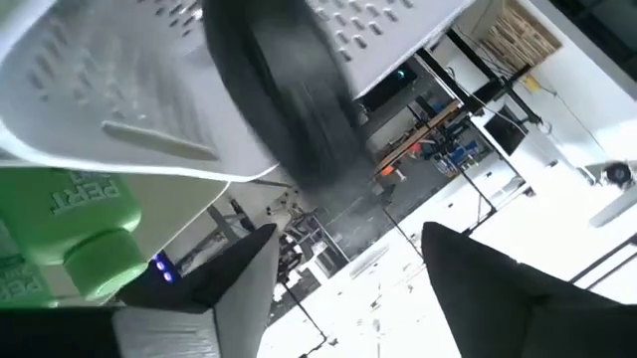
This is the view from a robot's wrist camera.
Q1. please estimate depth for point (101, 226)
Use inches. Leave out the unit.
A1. 4.4

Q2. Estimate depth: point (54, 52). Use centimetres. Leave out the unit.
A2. 7.8

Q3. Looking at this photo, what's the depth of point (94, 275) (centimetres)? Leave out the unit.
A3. 10.7

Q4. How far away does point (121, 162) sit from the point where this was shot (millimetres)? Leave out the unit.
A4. 82

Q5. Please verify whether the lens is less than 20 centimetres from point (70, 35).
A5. Yes.

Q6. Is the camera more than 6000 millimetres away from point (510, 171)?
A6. No.

